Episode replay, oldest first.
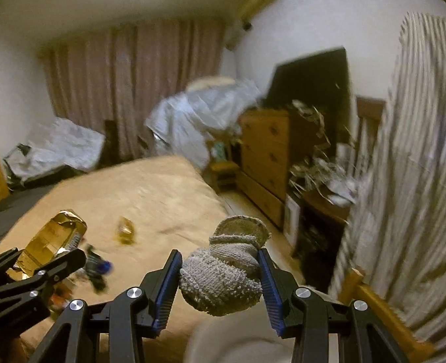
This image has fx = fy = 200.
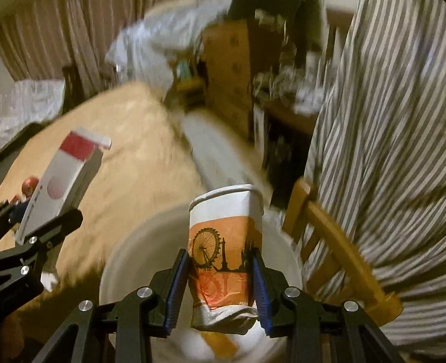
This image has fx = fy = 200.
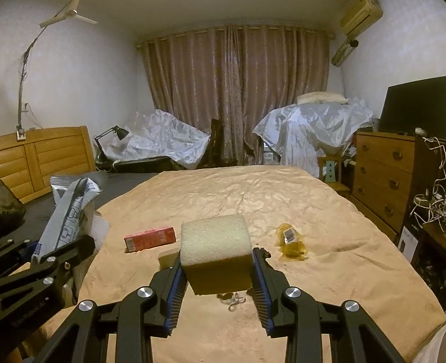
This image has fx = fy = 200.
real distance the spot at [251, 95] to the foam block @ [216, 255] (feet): 9
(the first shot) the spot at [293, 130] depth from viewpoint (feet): 4
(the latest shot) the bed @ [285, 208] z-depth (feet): 2
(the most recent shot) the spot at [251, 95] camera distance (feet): 8
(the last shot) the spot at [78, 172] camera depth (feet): 5
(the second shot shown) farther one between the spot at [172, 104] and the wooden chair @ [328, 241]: spot at [172, 104]
